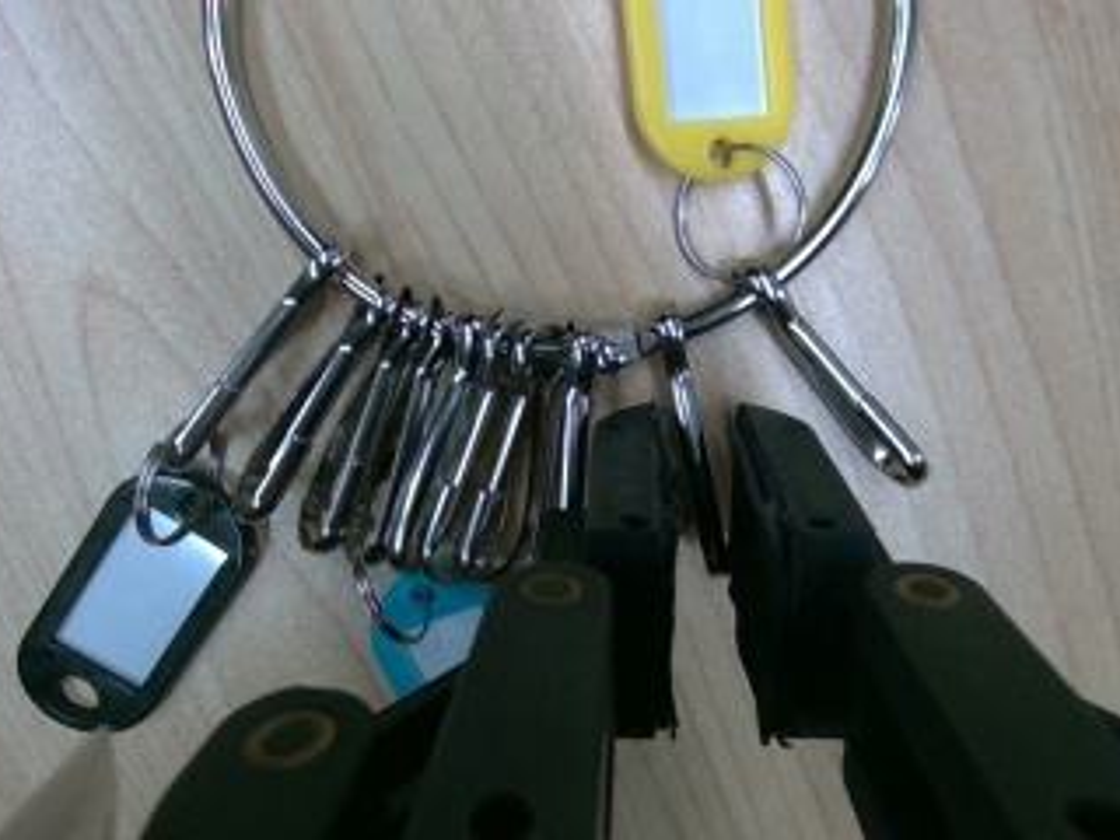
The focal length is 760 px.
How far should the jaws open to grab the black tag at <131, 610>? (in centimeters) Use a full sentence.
The true width of the black tag at <131, 610> is 2.1 cm.
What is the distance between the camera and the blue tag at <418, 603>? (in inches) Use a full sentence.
Seen from the camera, the blue tag at <418, 603> lies at a depth of 4.5 in.
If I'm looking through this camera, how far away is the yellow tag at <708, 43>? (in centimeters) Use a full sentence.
The distance from the camera to the yellow tag at <708, 43> is 9.8 cm.
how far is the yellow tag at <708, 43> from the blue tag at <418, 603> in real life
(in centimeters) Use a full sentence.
The actual distance between the blue tag at <418, 603> and the yellow tag at <708, 43> is close to 8.9 cm.
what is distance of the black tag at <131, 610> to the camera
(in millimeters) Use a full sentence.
Along the camera's viewing axis, the black tag at <131, 610> is 113 mm out.
